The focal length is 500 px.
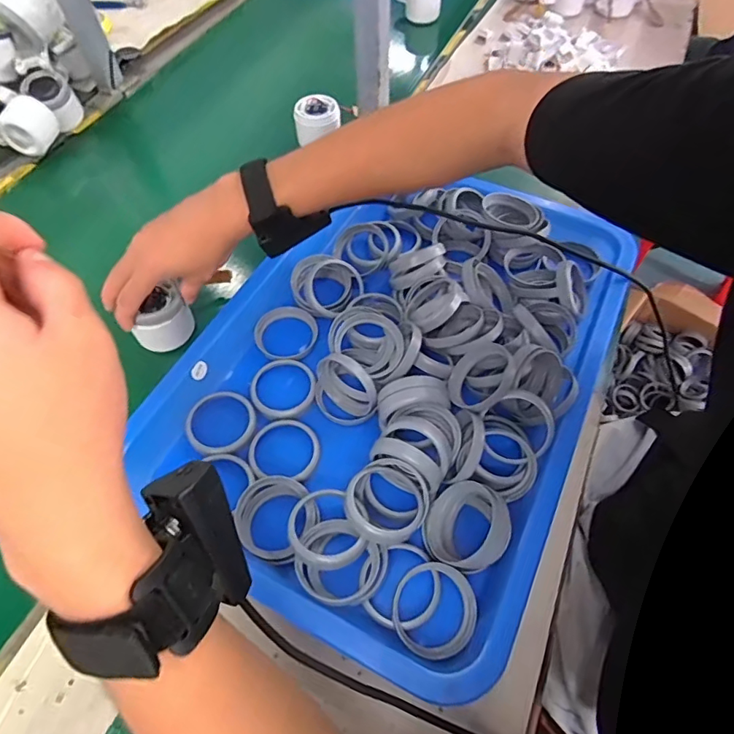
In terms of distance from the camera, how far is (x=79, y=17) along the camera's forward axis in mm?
676

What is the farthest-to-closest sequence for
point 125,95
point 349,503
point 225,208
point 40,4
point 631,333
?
point 631,333
point 125,95
point 40,4
point 225,208
point 349,503

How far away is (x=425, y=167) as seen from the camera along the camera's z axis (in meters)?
0.38

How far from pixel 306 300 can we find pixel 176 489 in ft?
0.95

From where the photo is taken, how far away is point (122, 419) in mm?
188

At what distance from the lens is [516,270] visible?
0.54 metres

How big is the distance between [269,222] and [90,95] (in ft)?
1.88

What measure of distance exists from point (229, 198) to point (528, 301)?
0.938 ft

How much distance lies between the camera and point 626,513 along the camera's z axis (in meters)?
0.50

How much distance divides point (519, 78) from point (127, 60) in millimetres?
700

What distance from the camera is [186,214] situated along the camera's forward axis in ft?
1.38

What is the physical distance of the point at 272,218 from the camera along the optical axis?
15.59 inches

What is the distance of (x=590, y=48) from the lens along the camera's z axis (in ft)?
2.35

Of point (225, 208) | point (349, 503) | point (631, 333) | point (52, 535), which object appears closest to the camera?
point (52, 535)

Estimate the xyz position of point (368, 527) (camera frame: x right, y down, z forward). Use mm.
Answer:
(1, 112, 350)

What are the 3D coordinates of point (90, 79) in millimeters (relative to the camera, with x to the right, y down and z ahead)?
(-413, -429, 748)

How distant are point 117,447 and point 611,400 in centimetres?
102.3

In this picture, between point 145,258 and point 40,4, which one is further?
point 40,4

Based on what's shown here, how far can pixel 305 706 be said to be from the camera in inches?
9.98

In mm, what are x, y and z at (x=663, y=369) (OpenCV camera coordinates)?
(594, 5, 1004)

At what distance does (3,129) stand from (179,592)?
71.7 cm

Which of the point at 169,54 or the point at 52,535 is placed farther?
the point at 169,54
